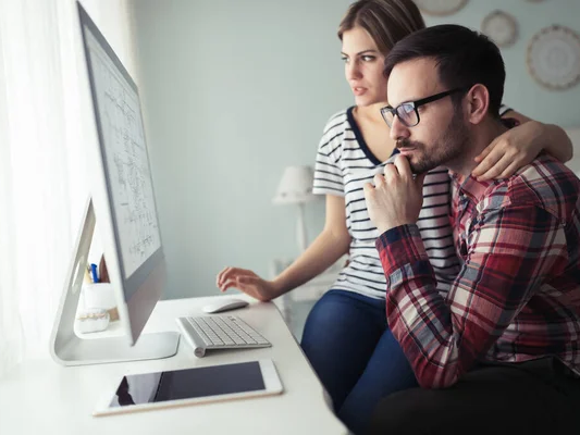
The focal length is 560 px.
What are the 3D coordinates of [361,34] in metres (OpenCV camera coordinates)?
(0.19, -0.48, 1.47)

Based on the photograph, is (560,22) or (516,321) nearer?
(516,321)

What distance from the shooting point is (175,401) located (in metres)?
0.72

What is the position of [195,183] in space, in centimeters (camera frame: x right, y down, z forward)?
(-54, -20, 322)

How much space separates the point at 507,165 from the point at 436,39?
0.91 ft

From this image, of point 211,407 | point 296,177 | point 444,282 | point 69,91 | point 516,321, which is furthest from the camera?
point 296,177

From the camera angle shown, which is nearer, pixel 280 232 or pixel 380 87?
pixel 380 87

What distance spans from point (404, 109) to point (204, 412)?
686mm

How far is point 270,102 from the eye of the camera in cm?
326

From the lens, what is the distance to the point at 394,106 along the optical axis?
3.68ft

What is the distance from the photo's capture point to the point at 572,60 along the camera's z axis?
3.44 metres

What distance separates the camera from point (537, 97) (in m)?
3.45

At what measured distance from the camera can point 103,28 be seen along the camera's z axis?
8.54ft

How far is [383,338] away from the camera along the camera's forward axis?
1.24 meters

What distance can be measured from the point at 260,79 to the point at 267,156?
44 centimetres

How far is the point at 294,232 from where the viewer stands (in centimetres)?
331

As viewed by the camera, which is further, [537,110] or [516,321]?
[537,110]

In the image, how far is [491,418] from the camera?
0.90m

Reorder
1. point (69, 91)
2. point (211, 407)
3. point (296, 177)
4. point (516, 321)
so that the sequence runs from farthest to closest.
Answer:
point (296, 177), point (69, 91), point (516, 321), point (211, 407)

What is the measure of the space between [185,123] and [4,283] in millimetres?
2254

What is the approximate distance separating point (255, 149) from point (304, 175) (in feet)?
1.29

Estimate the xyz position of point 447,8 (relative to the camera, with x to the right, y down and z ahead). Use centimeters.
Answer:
(94, -125, 335)

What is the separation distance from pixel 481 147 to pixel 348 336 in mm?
505
